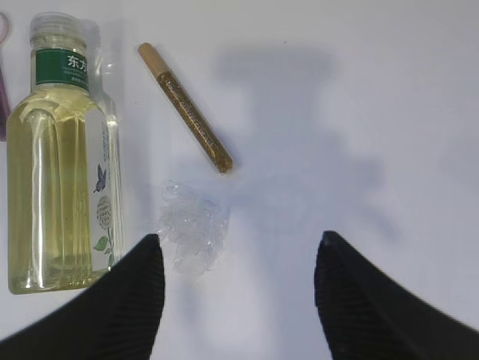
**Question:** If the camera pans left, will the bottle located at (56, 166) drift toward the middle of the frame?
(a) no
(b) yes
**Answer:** (b) yes

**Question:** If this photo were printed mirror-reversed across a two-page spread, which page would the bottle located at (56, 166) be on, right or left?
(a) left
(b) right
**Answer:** (b) right

